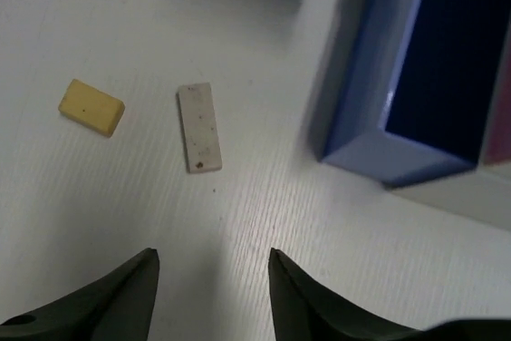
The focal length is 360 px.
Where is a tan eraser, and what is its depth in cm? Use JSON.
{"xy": [91, 106], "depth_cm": 21.4}
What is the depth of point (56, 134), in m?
0.223
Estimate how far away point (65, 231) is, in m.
0.220
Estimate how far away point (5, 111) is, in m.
0.221
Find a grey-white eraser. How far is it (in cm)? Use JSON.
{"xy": [199, 126], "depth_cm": 22.1}
